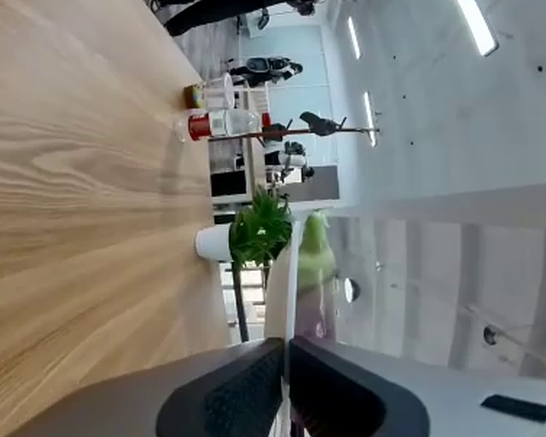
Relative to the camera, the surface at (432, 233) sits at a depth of 3322 millimeters.
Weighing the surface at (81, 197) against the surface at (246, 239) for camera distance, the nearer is the surface at (81, 197).
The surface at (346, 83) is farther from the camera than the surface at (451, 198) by 3674 millimeters.
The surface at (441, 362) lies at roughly 2809 millimeters from the camera.
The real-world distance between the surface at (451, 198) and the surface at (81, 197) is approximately 1684 millimeters.
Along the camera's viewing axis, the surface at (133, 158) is 319 millimeters out.
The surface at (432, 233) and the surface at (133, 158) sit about 4284 millimeters from each other.
